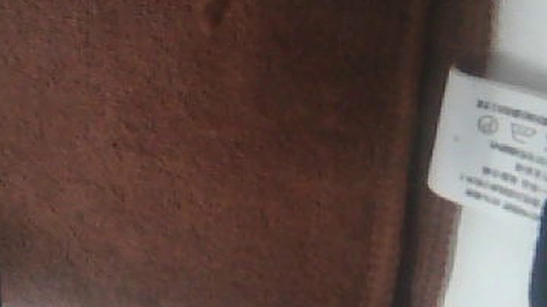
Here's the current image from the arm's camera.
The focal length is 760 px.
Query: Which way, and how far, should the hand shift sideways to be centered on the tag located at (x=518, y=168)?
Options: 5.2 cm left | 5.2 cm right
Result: 5.2 cm right
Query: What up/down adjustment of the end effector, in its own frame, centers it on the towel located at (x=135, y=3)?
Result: 2.0 cm up
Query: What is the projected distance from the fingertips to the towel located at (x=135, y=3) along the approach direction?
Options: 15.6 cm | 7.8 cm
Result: 7.8 cm
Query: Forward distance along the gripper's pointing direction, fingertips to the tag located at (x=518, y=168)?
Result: 3.0 cm
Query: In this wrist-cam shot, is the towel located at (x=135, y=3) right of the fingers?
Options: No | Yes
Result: No
